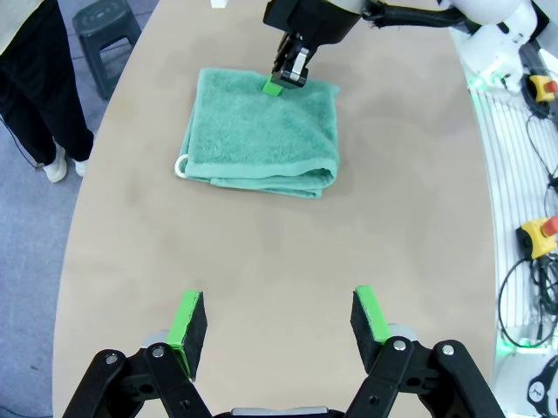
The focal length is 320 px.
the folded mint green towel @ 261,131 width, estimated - 20cm
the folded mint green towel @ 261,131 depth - 39cm
